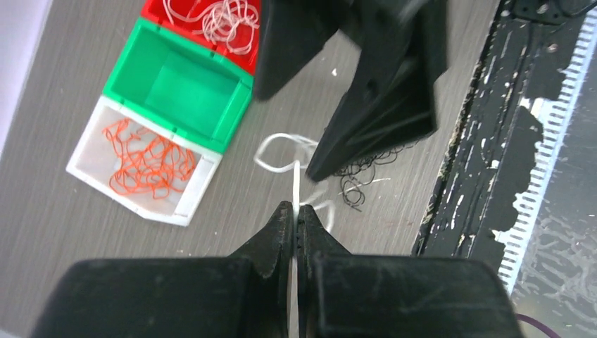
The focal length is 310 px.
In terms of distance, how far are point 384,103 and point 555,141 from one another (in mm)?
407

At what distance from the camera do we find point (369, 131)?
165 millimetres

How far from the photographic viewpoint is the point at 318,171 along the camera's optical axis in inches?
7.06

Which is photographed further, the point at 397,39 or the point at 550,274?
the point at 550,274

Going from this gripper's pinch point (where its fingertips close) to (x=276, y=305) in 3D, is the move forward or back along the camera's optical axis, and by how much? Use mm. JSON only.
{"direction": "back", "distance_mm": 92}

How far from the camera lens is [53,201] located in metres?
0.519

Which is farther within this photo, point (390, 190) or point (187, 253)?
point (187, 253)

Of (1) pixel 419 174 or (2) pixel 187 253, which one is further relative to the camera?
(2) pixel 187 253

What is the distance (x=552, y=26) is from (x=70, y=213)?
2.606 feet

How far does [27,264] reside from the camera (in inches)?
20.59

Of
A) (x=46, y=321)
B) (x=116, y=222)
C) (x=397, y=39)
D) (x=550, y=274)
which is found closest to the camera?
(x=46, y=321)

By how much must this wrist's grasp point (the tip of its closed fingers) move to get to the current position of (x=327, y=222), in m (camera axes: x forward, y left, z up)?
(0.307, -0.047, -0.060)

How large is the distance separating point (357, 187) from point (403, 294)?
1.401 feet

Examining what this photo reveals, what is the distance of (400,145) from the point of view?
181 mm

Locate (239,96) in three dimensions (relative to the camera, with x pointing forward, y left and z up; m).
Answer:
(0.436, 0.085, 0.106)

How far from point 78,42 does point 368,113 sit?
0.591 metres

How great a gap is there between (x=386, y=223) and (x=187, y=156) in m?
0.323

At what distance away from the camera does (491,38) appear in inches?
16.97

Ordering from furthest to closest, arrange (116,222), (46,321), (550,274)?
(116,222), (550,274), (46,321)

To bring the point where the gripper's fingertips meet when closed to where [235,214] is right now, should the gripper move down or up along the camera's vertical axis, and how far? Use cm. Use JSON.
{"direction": "down", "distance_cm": 5.0}

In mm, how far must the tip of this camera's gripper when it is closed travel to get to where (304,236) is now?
53

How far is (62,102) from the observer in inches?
20.51

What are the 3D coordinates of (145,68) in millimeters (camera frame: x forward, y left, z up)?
(461, 233, 156)

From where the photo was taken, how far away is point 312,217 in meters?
0.117

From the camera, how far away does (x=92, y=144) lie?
434mm

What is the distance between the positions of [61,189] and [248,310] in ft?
2.035

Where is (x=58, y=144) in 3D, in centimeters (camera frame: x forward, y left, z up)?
(52.0, 41.4, 4.7)
